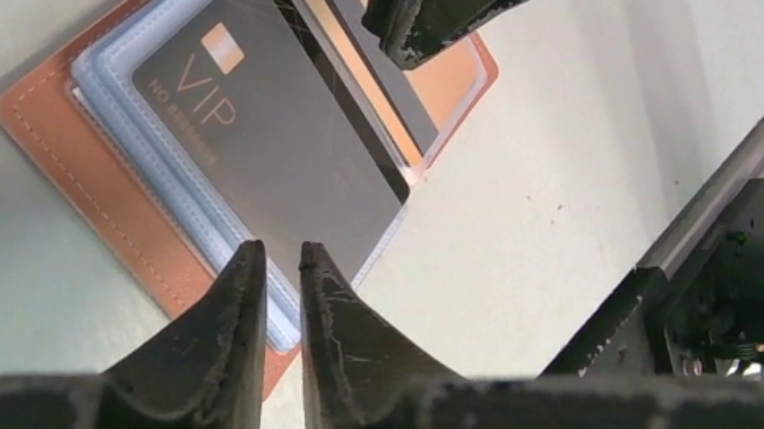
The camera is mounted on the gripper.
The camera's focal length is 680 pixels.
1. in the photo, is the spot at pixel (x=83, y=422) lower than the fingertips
Yes.
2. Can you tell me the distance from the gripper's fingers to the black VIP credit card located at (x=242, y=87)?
~0.048 m.
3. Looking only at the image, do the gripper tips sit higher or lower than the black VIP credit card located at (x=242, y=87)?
Lower.
